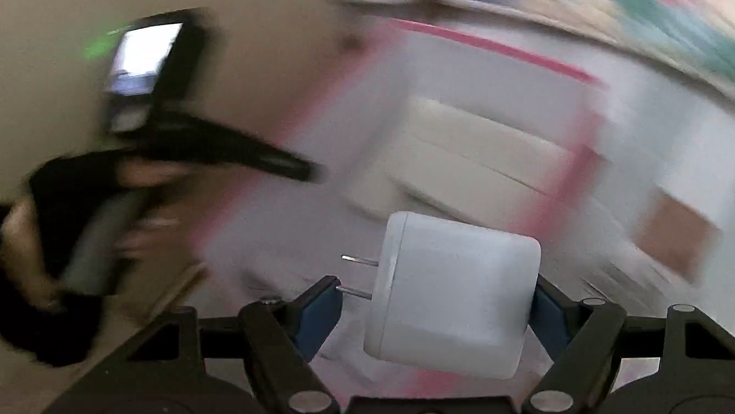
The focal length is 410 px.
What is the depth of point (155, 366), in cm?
5.8
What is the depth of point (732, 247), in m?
0.289
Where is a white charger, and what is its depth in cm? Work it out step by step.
Position in the image: (451, 293)
Edges: (436, 370), (465, 223)
Size in pixels = √((465 - 436)² + (370 - 223)²) = 150 px
Real size ≈ 4.8 cm
Distance from the camera = focal length · real size / size in pixels = 410 · 4.8 / 150 = 13.1 cm
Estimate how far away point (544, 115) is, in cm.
35.1
